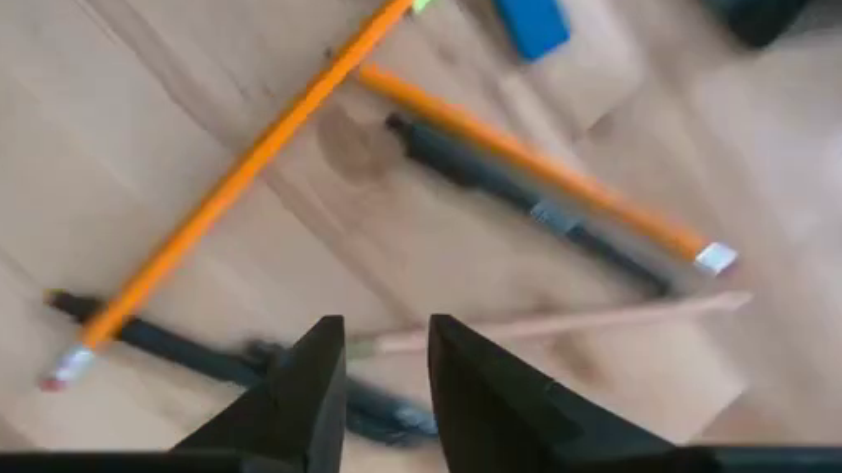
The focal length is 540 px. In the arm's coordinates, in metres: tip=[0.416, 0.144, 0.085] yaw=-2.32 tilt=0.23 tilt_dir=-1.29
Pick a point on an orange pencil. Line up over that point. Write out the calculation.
Orange pencil: at (686, 243)
Where the gripper would land: (341, 255)
Offset right in the picture ≈ 0.147 m
Offset up in the picture ≈ 0.001 m
Picture right, in the arm's axes = (cos(yaw), sin(yaw)) = (cos(-2.32), sin(-2.32)) = (-0.681, -0.732)
Picture up, in the arm's axes = (-sin(yaw), cos(yaw)) = (0.732, -0.681)
Move = offset right × picture right + offset up × picture up = 0.147 × (-0.681, -0.732) + 0.001 × (0.732, -0.681) = (-0.099, -0.108) m
Goal = tip + move = (0.416, 0.144) + (-0.099, -0.108) = (0.317, 0.036) m
Distance to move = √((-0.099)² + (-0.108)²) = 0.147 m
Lined up before the move (within 0.02 m)? 0.147 ≥ 0.02, so no
